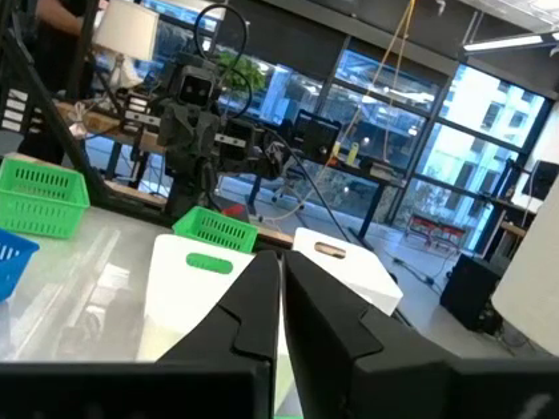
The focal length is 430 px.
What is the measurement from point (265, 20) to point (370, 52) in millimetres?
948

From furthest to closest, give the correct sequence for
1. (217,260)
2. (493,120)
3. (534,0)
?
(493,120) → (534,0) → (217,260)

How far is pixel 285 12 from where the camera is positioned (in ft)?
11.959

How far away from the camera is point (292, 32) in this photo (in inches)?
145.03

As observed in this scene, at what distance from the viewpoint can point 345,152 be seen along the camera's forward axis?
3.879 metres

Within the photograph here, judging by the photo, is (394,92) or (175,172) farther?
(394,92)

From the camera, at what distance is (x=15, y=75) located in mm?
726

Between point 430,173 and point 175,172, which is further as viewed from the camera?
point 430,173

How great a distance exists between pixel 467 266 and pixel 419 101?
1489 mm

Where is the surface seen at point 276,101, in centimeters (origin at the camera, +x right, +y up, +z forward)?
(-3.5, 94.4, 380.1)

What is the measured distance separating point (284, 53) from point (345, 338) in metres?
3.892

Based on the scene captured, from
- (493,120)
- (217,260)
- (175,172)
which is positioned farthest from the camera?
(493,120)

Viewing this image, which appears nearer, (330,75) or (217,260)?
(217,260)

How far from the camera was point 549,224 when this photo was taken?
11.91 inches

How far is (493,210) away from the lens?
417.9 cm

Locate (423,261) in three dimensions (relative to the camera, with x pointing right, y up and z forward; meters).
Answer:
(1.318, -0.476, 4.095)

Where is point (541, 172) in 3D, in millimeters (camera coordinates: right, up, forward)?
(2017, 290, 3481)

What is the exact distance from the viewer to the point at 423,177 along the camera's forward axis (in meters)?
4.095

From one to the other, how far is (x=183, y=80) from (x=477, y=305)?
3.353 meters

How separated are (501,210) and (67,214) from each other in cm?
426.7

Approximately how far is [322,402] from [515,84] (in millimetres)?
4597

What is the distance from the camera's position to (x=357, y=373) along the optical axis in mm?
59

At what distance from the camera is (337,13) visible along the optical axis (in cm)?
367.6
